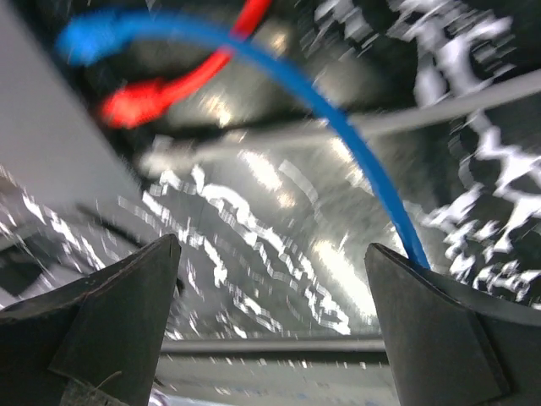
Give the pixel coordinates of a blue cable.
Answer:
(338, 110)

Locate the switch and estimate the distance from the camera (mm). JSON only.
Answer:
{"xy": [51, 127], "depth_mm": 160}

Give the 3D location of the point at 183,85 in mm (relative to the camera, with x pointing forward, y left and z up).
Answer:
(138, 38, 51)

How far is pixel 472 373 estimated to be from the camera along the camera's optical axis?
0.07 meters

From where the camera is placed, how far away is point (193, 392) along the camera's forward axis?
1.601 feet

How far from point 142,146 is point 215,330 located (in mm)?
201

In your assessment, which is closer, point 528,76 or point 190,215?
point 528,76

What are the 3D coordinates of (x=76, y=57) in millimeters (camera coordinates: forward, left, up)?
(141, 85, 64)

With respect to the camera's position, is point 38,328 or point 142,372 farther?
point 142,372

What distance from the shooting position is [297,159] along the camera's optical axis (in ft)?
0.49

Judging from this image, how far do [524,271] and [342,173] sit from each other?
9.4cm

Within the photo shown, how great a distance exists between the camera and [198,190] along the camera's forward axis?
0.618 ft

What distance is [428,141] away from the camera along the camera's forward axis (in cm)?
12.4

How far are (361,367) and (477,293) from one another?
7.98 inches

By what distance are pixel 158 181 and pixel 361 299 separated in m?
0.14

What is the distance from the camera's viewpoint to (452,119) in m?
0.12

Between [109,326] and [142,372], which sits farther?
[142,372]

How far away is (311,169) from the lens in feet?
0.50

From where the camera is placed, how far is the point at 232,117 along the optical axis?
0.15 meters
